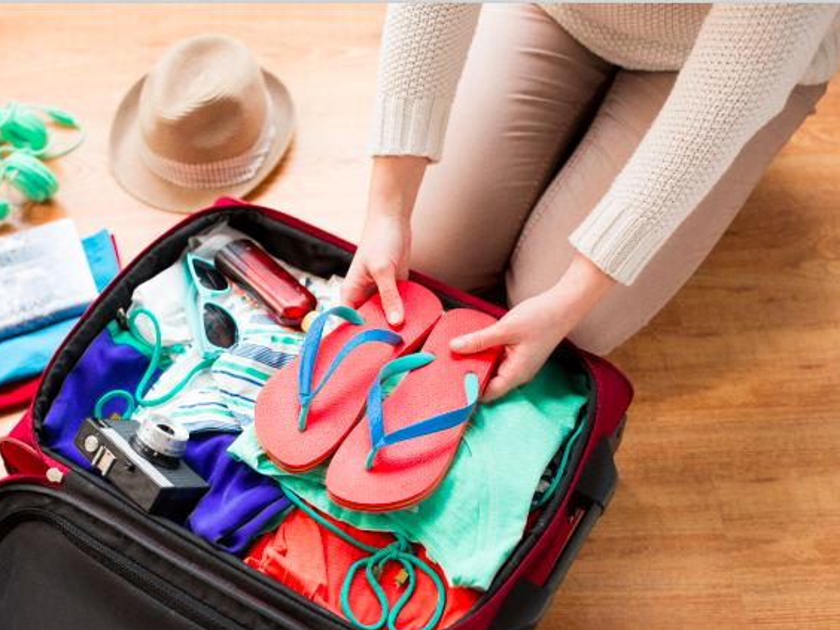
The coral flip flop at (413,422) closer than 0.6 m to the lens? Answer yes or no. no
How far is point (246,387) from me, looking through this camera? 1.048 m
